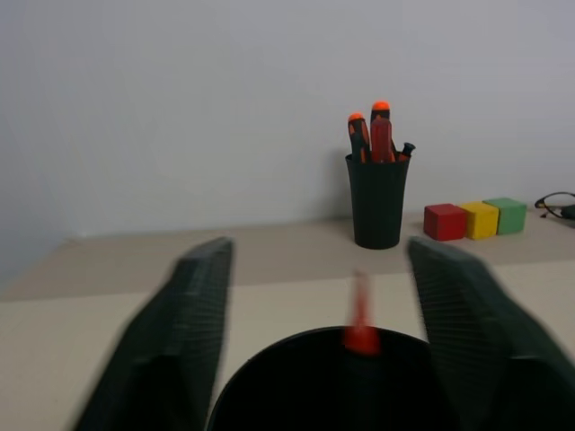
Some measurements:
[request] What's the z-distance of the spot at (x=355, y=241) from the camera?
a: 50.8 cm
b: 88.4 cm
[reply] a
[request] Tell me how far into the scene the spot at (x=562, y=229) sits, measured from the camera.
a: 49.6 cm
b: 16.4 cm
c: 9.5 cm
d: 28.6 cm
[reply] a
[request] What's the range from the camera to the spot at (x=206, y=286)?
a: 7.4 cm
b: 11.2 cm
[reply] a
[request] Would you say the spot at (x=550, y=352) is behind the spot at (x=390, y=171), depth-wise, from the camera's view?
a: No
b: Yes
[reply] a
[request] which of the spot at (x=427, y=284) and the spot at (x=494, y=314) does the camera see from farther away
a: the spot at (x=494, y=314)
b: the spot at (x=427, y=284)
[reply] b
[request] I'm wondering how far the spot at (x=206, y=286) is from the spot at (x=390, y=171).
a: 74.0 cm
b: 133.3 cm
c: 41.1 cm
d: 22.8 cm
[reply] c
